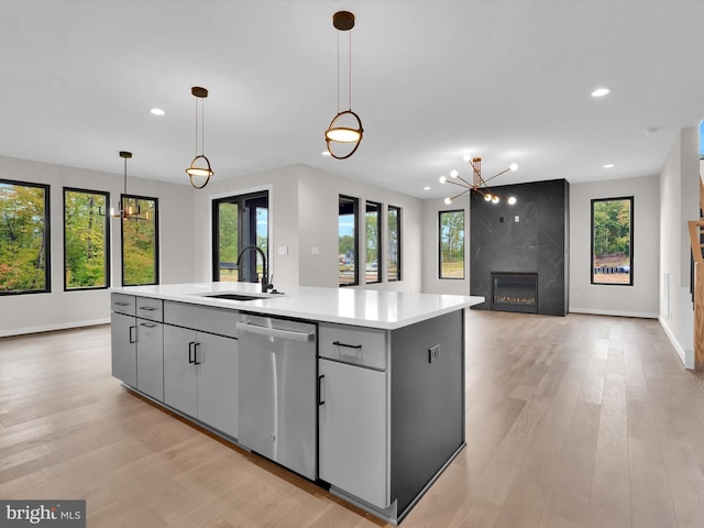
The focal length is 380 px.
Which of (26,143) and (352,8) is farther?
(26,143)

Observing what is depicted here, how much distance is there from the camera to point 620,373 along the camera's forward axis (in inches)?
147

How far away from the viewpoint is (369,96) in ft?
11.6

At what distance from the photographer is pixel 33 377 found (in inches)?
142

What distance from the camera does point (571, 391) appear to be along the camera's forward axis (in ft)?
10.6

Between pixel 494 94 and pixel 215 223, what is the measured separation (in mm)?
5698

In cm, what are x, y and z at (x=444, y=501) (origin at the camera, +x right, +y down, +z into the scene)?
(44, 112, 178)

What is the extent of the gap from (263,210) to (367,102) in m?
3.93

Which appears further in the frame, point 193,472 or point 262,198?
point 262,198

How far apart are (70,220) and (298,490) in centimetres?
636

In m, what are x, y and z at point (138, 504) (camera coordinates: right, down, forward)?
(-1.00, 1.12, 1.75)

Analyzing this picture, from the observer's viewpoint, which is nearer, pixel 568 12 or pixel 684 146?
pixel 568 12

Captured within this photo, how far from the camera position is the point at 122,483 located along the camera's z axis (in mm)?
1917

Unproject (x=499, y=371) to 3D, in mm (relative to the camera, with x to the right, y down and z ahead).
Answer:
(1497, 1085, 3801)

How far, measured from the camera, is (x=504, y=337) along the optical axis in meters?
5.44

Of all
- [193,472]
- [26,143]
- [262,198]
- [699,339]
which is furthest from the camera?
[262,198]

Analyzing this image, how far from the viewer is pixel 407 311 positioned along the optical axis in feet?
5.83

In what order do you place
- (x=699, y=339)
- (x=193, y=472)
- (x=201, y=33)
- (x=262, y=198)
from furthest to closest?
(x=262, y=198) → (x=699, y=339) → (x=201, y=33) → (x=193, y=472)

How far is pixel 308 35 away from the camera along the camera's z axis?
8.41 ft

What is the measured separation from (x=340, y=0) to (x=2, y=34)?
2304 millimetres

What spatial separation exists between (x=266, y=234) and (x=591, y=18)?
5289 mm

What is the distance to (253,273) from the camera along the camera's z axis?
7406 millimetres

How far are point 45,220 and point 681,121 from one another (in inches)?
340
